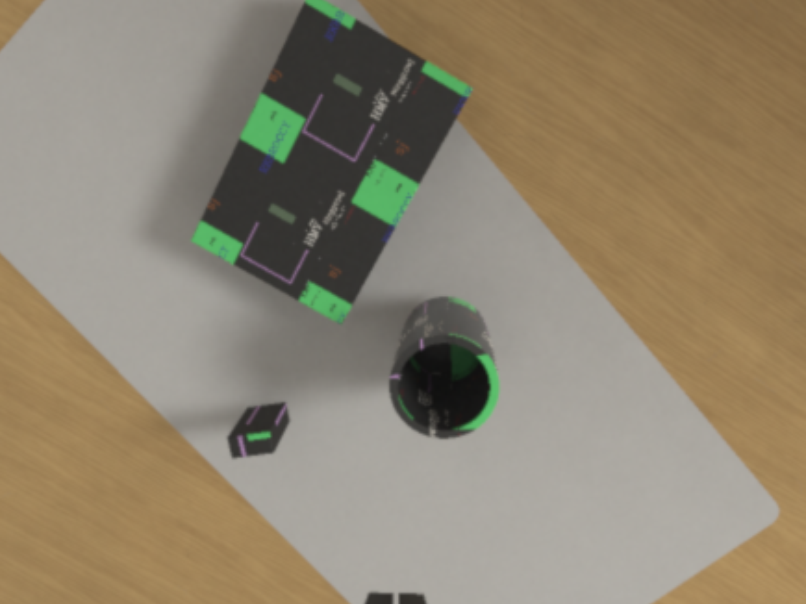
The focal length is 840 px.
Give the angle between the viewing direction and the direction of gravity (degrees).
13°
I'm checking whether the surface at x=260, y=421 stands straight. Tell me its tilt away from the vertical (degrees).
0°
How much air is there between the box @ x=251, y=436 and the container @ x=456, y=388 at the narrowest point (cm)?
8 cm
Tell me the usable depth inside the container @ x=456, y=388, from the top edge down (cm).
9 cm
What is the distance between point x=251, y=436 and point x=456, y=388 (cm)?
12 cm
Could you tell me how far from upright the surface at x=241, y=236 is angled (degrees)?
90°
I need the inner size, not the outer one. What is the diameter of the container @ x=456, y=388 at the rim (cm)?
5 cm
